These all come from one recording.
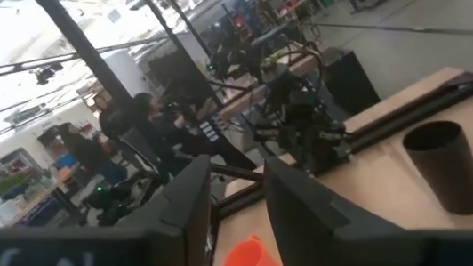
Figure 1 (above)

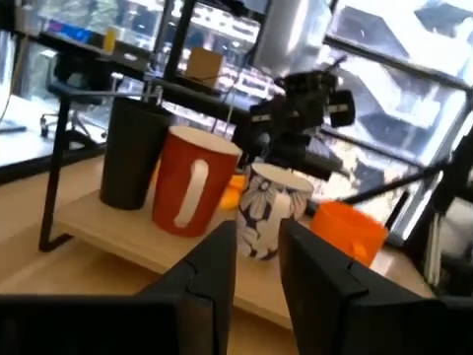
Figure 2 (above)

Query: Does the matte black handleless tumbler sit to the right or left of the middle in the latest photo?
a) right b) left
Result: b) left
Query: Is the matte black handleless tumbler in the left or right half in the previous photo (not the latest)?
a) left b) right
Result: b) right
